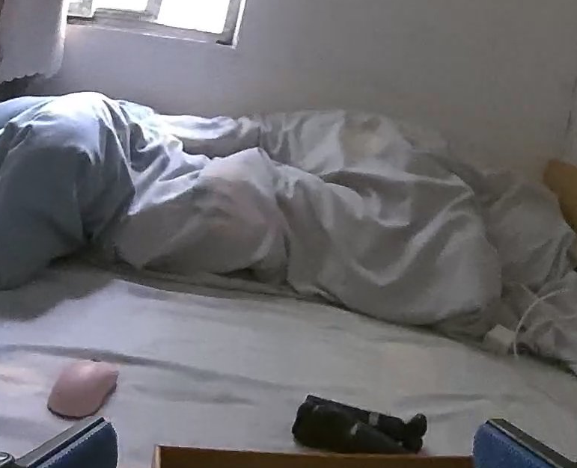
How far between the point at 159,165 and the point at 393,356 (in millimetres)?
575

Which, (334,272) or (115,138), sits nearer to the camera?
(115,138)

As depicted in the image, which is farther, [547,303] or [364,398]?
[547,303]

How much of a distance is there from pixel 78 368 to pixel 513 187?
1121mm

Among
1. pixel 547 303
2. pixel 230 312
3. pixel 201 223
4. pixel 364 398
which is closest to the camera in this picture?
pixel 364 398

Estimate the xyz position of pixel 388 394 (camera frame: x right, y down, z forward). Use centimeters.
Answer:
(13.8, 22.0, 74.2)

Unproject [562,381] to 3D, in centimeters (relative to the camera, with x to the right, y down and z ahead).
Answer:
(50.1, 26.0, 91.0)

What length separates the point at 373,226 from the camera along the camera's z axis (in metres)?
1.080

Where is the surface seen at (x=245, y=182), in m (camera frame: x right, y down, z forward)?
(-0.083, -0.098, 1.068)

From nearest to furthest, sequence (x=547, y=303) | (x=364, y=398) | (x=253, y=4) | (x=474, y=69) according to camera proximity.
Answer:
(x=364, y=398)
(x=547, y=303)
(x=253, y=4)
(x=474, y=69)

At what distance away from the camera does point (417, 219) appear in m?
1.107

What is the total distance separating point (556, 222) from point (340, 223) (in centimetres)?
60.6

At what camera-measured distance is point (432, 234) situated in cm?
107.8

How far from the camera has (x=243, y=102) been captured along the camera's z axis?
145.5cm

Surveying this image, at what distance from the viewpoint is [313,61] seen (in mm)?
1469

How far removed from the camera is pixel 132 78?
1.384 meters

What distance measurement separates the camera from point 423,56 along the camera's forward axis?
1521 millimetres

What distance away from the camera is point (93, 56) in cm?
135.0

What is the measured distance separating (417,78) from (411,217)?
0.603 meters

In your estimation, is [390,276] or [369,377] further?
[390,276]

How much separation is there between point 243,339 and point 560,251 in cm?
79.9

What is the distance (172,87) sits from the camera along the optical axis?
4.626ft

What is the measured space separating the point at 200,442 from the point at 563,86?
1603 mm
